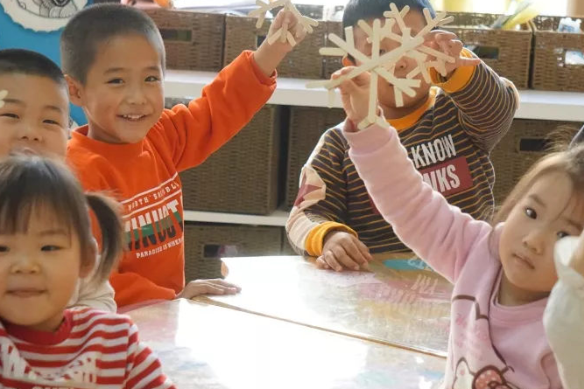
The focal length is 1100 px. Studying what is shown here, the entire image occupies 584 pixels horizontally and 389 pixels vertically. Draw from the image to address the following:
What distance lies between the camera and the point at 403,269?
206cm

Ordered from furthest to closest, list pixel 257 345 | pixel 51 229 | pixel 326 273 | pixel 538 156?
pixel 538 156, pixel 326 273, pixel 257 345, pixel 51 229

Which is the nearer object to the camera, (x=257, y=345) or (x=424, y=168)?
(x=257, y=345)

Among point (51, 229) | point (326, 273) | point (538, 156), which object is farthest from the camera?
point (538, 156)

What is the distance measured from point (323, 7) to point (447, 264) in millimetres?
1884

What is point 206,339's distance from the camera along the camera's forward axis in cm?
165

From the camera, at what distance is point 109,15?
192cm

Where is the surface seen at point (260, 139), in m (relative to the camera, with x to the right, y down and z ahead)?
(-0.09, -0.16, 3.10)

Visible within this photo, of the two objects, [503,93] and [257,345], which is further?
[503,93]

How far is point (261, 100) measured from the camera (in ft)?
6.84

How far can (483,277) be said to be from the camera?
1418 mm

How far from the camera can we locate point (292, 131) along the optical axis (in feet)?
10.3

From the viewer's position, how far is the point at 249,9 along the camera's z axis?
321 centimetres

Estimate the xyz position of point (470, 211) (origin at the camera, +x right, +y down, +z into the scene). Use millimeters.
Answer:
(355, 35, 2176)

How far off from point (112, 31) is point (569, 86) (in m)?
1.63

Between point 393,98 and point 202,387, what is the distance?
2.80ft

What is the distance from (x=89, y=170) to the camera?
6.01ft

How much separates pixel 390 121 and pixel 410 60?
33cm

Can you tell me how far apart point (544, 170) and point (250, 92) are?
84 centimetres

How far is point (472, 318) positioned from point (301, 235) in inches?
29.7

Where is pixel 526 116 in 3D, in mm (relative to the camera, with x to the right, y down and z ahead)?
(631, -209, 2934)

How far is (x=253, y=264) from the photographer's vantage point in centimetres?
206

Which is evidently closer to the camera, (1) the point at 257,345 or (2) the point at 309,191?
(1) the point at 257,345
